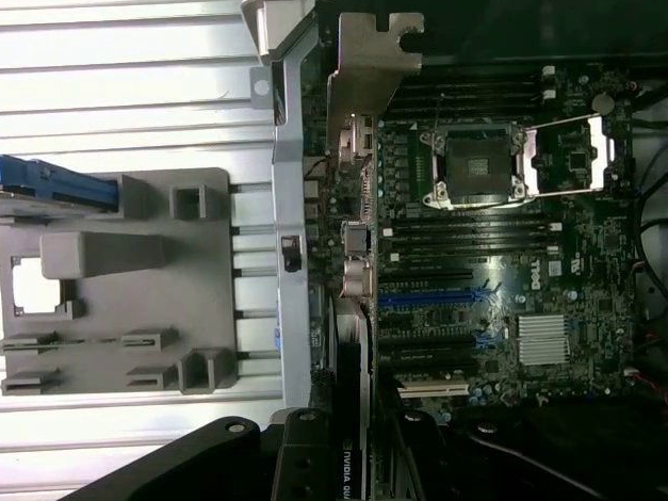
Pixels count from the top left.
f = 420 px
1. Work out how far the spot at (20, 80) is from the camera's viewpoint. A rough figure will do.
around 16 inches
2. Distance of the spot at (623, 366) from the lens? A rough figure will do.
around 15 inches
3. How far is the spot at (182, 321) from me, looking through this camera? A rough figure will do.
around 16 inches
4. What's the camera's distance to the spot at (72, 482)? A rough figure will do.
around 16 inches
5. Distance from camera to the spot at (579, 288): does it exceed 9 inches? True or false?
true
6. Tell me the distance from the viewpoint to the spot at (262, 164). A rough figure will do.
around 16 inches
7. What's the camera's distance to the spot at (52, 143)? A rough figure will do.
around 16 inches
